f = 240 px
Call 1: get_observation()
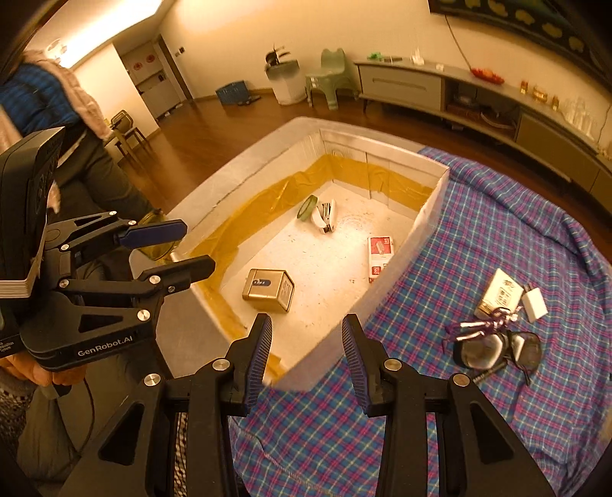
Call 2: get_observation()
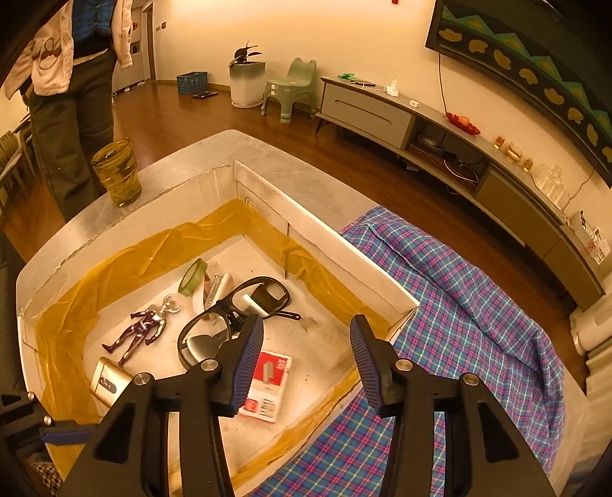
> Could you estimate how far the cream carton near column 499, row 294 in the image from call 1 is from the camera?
The camera is 224 mm from the cream carton near column 499, row 294 in the image from call 1.
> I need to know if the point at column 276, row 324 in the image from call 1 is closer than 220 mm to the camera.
No.
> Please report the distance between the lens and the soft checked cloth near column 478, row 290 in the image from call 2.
It's roughly 285 mm from the lens.
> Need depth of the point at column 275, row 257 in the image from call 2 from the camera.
Around 265 mm.
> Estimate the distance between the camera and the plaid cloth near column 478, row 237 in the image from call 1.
It's 298 mm away.
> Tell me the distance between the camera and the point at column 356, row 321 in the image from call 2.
The camera is 109 mm from the point at column 356, row 321 in the image from call 2.
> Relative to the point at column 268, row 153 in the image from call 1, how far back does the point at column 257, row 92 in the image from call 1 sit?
Just about 1949 mm.
